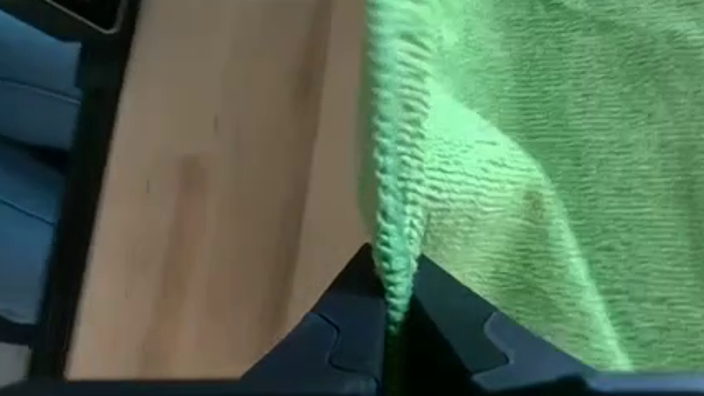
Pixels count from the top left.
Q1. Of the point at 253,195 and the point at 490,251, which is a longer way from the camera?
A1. point at 253,195

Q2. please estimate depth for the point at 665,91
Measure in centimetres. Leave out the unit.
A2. 16.8

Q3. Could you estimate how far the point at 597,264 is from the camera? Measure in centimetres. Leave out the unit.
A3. 16.5

